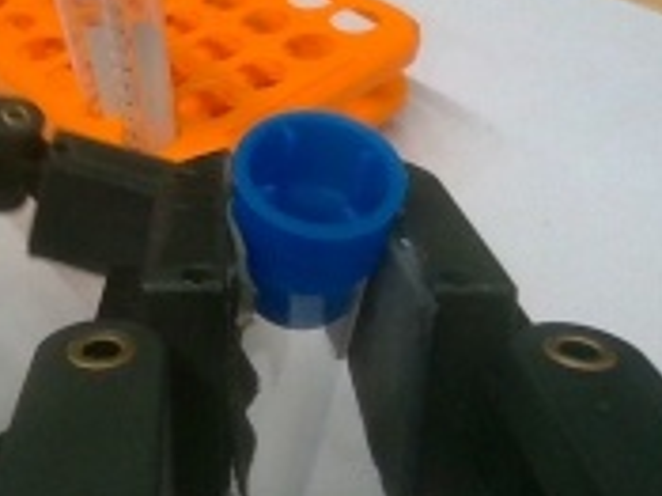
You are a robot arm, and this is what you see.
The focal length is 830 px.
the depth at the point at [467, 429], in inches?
The depth is 3.3 in.
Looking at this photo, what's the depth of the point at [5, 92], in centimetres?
Looks like 28.1 cm.
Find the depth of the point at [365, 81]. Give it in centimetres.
27.6 cm, roughly.
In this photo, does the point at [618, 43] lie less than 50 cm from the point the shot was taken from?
yes
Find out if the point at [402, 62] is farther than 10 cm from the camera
yes
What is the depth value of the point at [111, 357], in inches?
2.8 in from the camera.
